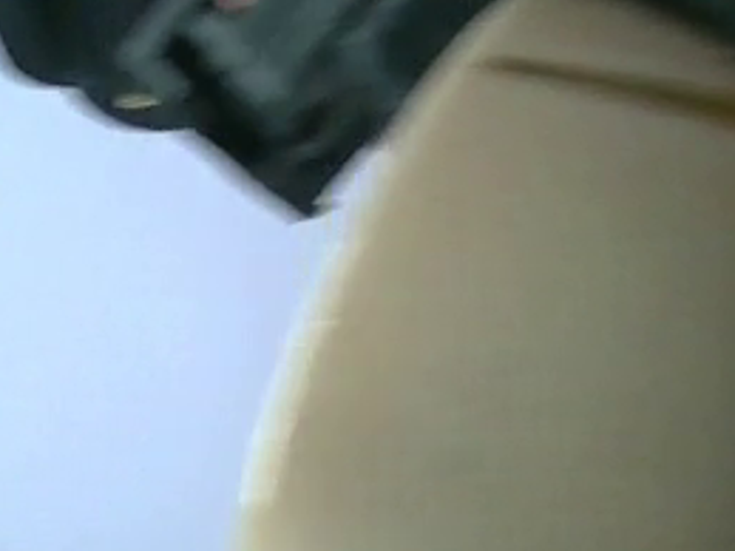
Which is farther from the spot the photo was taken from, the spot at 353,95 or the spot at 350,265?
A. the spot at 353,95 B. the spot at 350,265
A
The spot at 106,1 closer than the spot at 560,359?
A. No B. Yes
A
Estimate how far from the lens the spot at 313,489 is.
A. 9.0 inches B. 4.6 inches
B
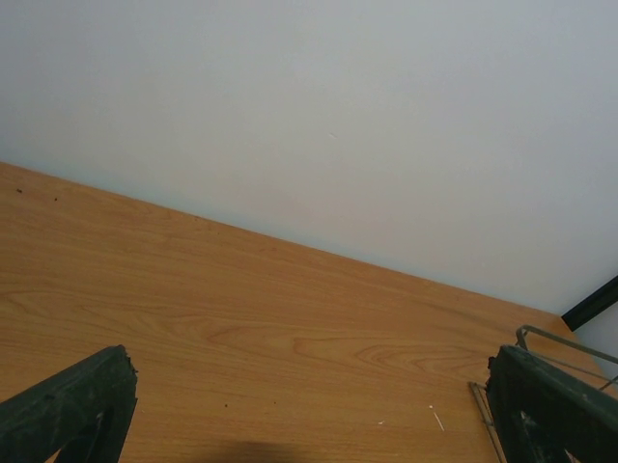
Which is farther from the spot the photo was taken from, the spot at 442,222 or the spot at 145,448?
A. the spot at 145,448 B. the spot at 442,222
B
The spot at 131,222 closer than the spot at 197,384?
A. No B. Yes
A
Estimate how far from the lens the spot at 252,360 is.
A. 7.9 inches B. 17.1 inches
B
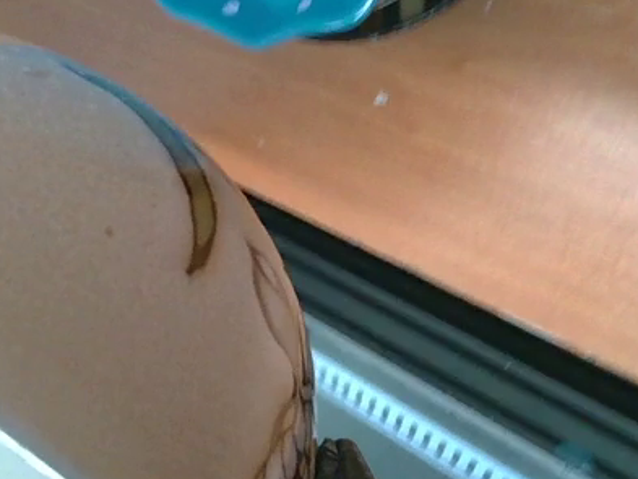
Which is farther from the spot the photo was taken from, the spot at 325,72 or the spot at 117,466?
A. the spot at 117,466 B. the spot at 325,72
B
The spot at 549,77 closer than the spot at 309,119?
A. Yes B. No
A
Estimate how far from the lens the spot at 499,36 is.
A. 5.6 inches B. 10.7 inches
B
